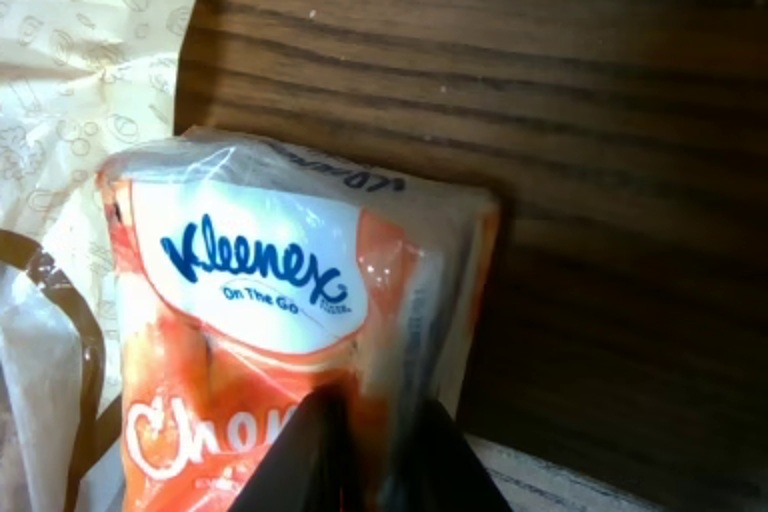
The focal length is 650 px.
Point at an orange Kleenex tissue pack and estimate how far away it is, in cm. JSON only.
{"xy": [301, 259], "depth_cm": 7.8}
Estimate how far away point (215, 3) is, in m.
0.10
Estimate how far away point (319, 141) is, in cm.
10.0
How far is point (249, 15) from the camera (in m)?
0.10
